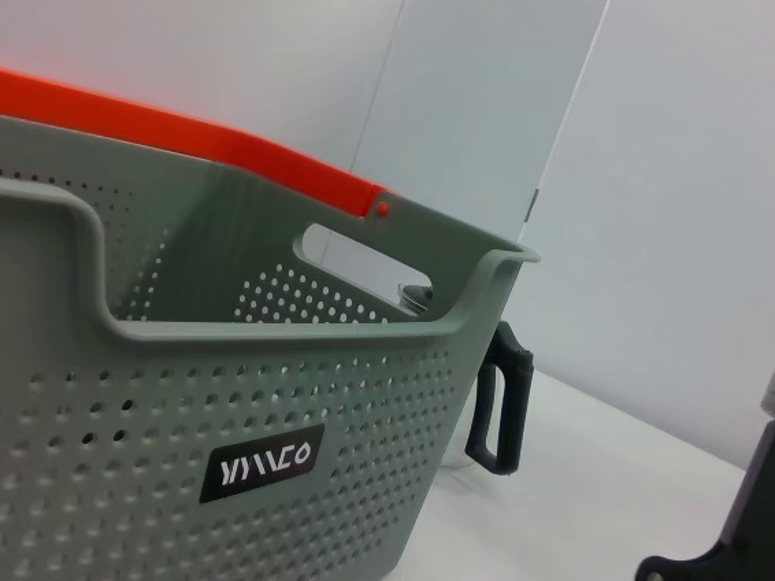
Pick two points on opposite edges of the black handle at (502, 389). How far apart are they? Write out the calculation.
Real size ≈ 10.1 cm
Edges: (490, 470), (512, 333)
Size in the image = √((512 − 490)² + (470 − 333)²) = 139 px
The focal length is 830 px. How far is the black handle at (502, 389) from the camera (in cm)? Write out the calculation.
Depth = focal length × real size ÷ size in the image = 830 × 10.1 ÷ 139 = 60.3 cm
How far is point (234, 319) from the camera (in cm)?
55.8
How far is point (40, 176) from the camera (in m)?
0.468
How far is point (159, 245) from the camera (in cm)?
54.1
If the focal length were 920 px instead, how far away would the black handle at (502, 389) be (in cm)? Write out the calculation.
Depth = focal length × real size ÷ size in the image = 920 × 10.1 ÷ 139 = 66.8 cm
